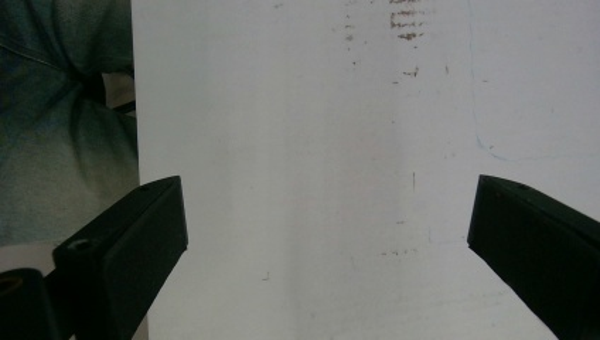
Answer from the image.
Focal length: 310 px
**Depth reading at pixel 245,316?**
26 centimetres

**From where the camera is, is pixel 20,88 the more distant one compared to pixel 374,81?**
yes

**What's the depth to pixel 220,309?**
26 centimetres

